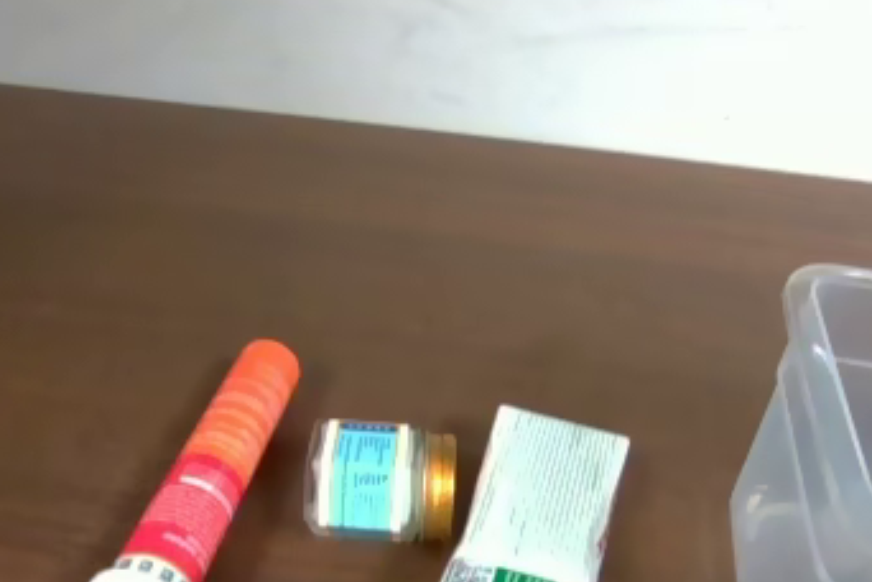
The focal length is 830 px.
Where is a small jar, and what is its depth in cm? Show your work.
Pixel: (381, 481)
Opposite edges: (310, 476), (455, 486)
Apparent span = sqrt((455 - 310)^2 + (486 - 476)^2) = 145 px
Physical span: about 5.1 cm
Depth = focal length * physical span / apparent span = 830 * 5.1 / 145 = 29.2 cm
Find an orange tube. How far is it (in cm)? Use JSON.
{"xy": [202, 483], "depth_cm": 28.6}
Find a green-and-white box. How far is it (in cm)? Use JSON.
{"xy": [526, 575], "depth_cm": 25.9}
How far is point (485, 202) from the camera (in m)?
0.517
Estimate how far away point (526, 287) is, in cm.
44.7
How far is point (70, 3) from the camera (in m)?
0.577
